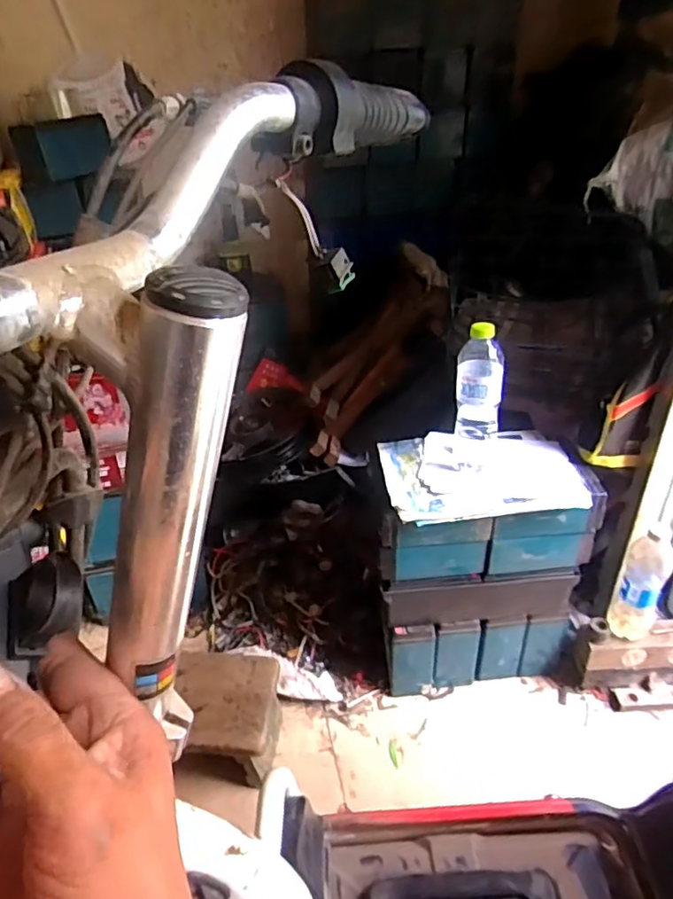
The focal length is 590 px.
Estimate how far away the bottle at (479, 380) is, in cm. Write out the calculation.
Endpoints: (484, 321), (475, 439)
True size ~ 17.0 cm
Size in pixels = sqrt((484 - 475)**2 + (439 - 321)**2) = 118 px
Distance from the camera = focal length * true size / size in pixels = 590 * 17.0 / 118 = 85.0 cm
